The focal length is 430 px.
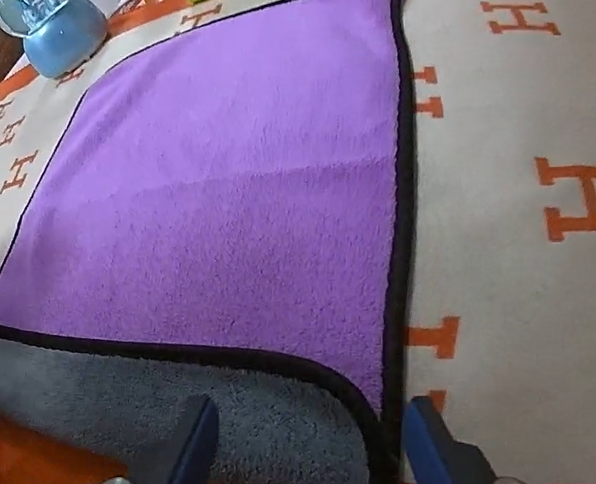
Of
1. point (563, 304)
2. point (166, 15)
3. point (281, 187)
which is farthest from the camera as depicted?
point (166, 15)

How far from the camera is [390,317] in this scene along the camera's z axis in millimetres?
160

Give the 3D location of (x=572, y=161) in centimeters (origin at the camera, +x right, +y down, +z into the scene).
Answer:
(12.6, -4.1, 16.9)

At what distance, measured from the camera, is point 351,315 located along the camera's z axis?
166mm

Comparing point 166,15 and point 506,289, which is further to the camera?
point 166,15

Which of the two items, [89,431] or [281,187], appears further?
[281,187]

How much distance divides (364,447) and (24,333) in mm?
210

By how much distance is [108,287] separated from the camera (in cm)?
21.9

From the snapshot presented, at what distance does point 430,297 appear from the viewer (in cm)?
16.2

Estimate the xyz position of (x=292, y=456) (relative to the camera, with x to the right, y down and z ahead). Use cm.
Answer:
(-0.2, 7.2, 13.3)

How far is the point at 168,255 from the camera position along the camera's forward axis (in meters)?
0.214

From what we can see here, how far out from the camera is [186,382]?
0.535 feet

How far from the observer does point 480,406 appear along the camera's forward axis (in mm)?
135

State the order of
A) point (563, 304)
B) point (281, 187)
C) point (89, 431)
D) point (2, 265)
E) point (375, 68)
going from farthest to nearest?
point (2, 265)
point (375, 68)
point (281, 187)
point (89, 431)
point (563, 304)

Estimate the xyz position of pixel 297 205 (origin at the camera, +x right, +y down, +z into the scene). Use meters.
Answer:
(0.000, -0.017, 0.202)

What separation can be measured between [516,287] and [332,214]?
85 mm

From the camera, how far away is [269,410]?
0.143m

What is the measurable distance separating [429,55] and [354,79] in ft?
0.161

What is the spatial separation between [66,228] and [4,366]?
10.1 centimetres

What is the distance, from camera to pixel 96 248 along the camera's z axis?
23.9 cm

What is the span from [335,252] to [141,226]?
11.7cm

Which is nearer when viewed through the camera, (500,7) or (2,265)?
(500,7)

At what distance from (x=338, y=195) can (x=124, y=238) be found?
4.92 inches
